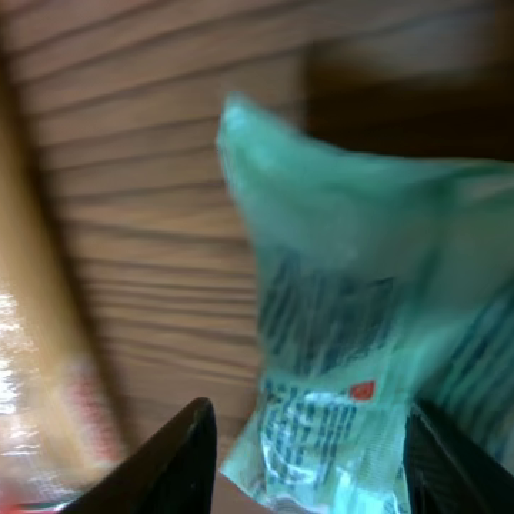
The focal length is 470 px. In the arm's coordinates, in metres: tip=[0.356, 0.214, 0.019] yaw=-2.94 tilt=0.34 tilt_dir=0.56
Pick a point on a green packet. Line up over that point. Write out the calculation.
Green packet: pixel (489, 287)
Where the gripper would land: (320, 393)
Offset right in the image: about 0.029 m
Offset up in the image: about 0.031 m
Image right, in the arm's axes = (cos(yaw), sin(yaw)) = (cos(-2.94), sin(-2.94)) = (-0.980, -0.200)
Image up, in the arm's axes = (-sin(yaw), cos(yaw)) = (0.200, -0.980)
Move = offset right * image right + offset up * image up = 0.029 * (-0.980, -0.200) + 0.031 * (0.200, -0.980) = (-0.022, -0.036) m
Target = tip + move = (0.356, 0.214) + (-0.022, -0.036) = (0.334, 0.178) m
Length of the move = sqrt((-0.022)^2 + (-0.036)^2) = 0.042 m
Lined up to begin with (within 0.02 m)? 0.042 >= 0.02, so no
